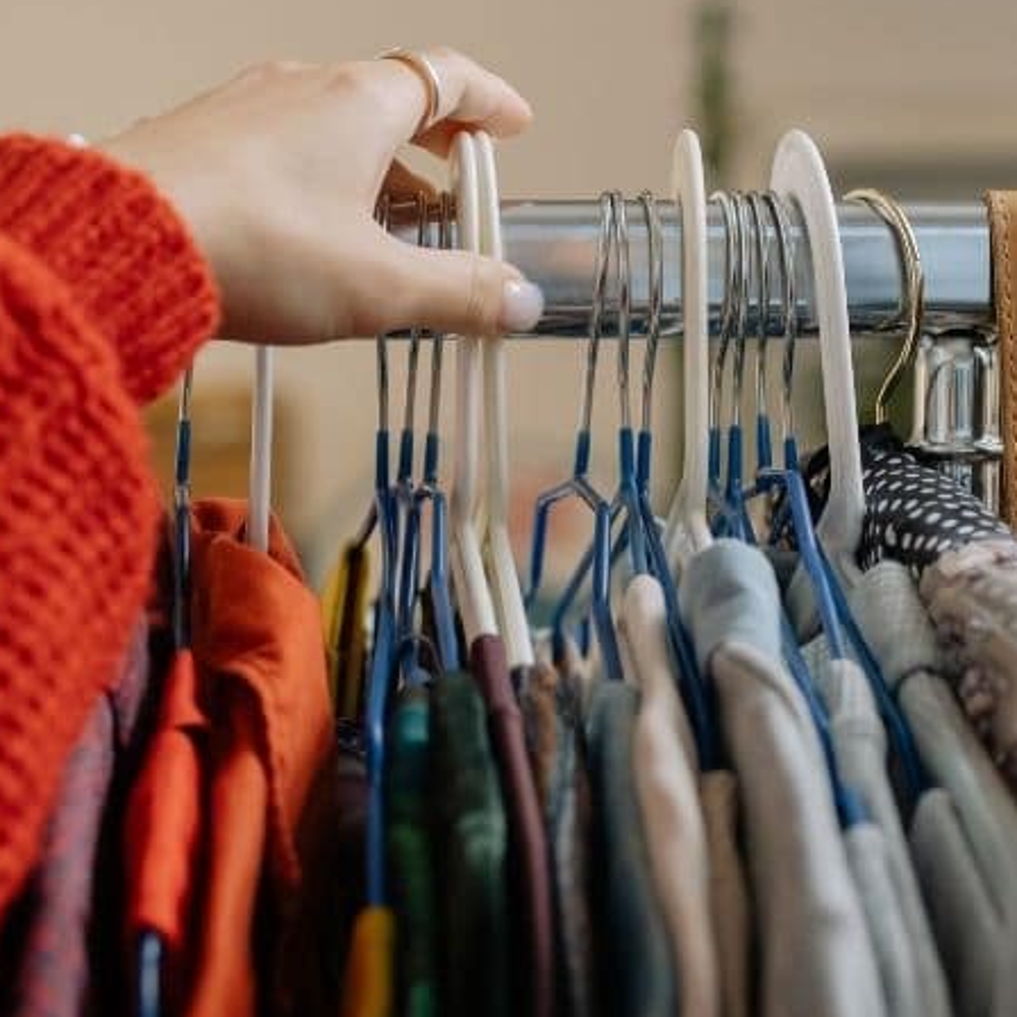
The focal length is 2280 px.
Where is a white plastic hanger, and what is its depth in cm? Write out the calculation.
Position in the image: (498, 439)
Edge pixels: (484, 130), (511, 666)
Apparent size = √((511 − 484)² + (666 − 130)²) = 537 px
Real size ≈ 17.4 cm
Depth = focal length × real size / apparent size = 2280 × 17.4 / 537 = 73.9 cm
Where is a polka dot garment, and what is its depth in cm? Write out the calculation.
Position in the image: (909, 507)
Edge pixels: (816, 455), (1015, 541)
Apparent size = √((1015 − 816)² + (541 − 455)²) = 217 px
Real size ≈ 6.9 cm
Depth = focal length × real size / apparent size = 2280 × 6.9 / 217 = 72.5 cm
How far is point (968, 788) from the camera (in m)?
0.64
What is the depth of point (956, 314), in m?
0.77
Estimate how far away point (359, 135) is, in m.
0.72
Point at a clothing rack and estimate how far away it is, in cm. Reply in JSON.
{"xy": [877, 303], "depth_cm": 76.4}
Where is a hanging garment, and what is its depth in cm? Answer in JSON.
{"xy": [981, 854], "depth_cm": 63.4}
